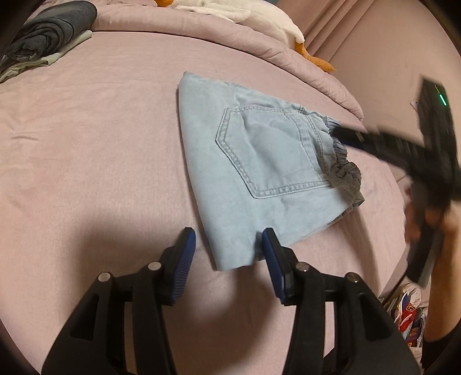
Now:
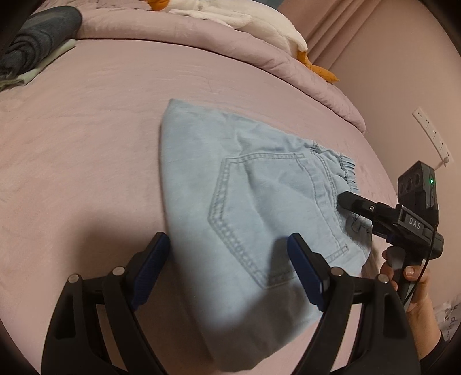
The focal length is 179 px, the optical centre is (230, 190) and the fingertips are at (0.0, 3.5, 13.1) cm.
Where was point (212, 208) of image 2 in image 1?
[217, 134]
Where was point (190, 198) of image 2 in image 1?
[201, 128]
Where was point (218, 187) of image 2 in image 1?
[222, 122]
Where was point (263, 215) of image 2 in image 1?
[255, 146]
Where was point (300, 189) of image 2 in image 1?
[286, 131]
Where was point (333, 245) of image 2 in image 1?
[315, 177]
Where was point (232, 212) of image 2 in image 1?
[232, 138]
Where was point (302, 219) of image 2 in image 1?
[286, 150]
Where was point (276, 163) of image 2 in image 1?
[266, 113]
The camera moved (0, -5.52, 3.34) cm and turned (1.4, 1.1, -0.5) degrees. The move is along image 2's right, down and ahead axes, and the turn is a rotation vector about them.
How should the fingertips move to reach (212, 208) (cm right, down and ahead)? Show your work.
Match in image 1: (217, 134)
Lens distortion: small
Corrected for the turn = (217, 134) rotated by (-1.4, -1.1, 0.5) degrees = (214, 139)
Parallax in y = 139 - 208 = -69 px
Pixels from centre = 139 - 190 = -51 px
Depth = (focal length * move down - pixels from centre * move ahead) / parallax = (179 * (-5.52) - (-51) * 3.34) / (-69) = (-988.08 - (-170.34)) / (-69) = -817.74 / (-69) = 11.9 cm
Right of the camera = (x - centre x) * depth / focal length = (212 - 230) * 11.9 / 179 = -1.2 cm
Down from the camera = (y - centre y) * depth / focal length = (208 - 190) * 11.9 / 179 = 1.2 cm
From the fingertips = (right, down, depth) - fingertips = (-1.2, 1.2, 11.9) - (0.0, 3.5, 13.1) = (-1.2, -2.3, -1.2) cm
Between the fingers? no
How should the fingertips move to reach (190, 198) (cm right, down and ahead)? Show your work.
Match in image 1: (201, 128)
Lens distortion: small
Corrected for the turn = (201, 128) rotated by (-1.4, -1.1, 0.5) degrees = (198, 132)
Parallax in y = 132 - 198 = -66 px
Pixels from centre = 132 - 190 = -58 px
Depth = (focal length * move down - pixels from centre * move ahead) / parallax = (179 * (-5.52) - (-58) * 3.34) / (-66) = (-988.08 - (-193.72)) / (-66) = -794.36 / (-66) = 12.0 cm
Right of the camera = (x - centre x) * depth / focal length = (190 - 230) * 12.0 / 179 = -2.7 cm
Down from the camera = (y - centre y) * depth / focal length = (198 - 190) * 12.0 / 179 = 0.5 cm
From the fingertips = (right, down, depth) - fingertips = (-2.7, 0.5, 12.0) - (0.0, 3.5, 13.1) = (-2.7, -3.0, -1.1) cm
Between the fingers? no
